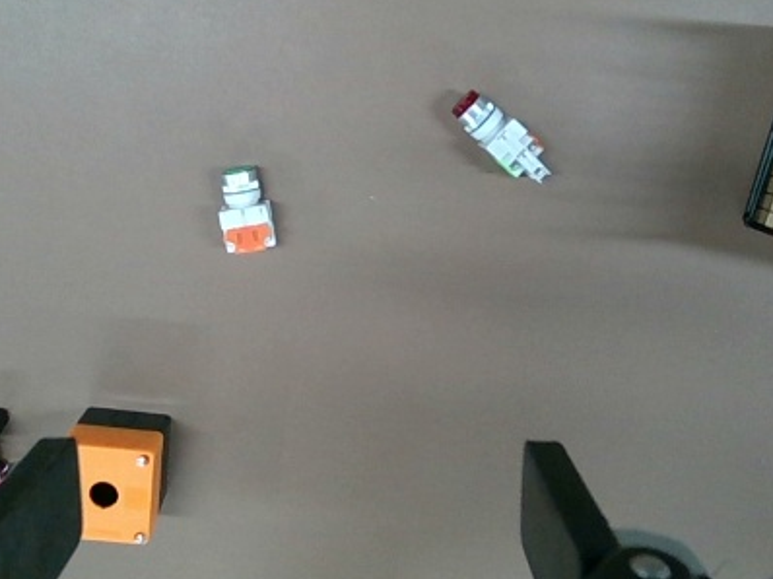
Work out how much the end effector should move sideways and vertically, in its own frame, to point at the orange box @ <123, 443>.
left 16.0 centimeters, then down 15.7 centimeters
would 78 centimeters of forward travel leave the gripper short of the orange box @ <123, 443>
no
